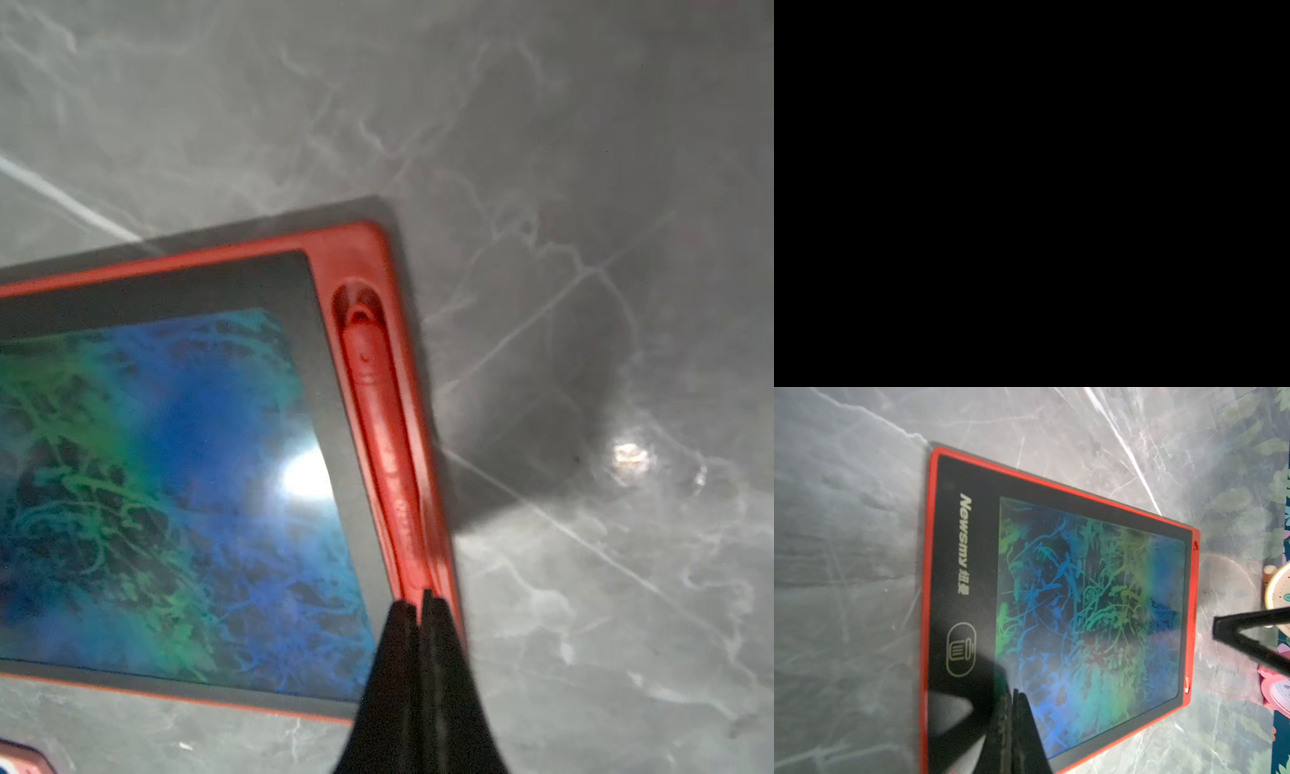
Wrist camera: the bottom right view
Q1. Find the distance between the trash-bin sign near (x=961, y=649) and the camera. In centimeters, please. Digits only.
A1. 8.4

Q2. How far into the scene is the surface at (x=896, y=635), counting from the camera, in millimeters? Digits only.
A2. 74

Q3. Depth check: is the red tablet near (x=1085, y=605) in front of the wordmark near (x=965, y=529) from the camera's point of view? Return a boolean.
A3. false

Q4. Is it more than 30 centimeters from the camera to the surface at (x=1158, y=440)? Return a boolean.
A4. false

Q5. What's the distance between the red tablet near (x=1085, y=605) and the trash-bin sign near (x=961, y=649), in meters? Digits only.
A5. 0.069

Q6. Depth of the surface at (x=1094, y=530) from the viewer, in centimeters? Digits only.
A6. 12.3

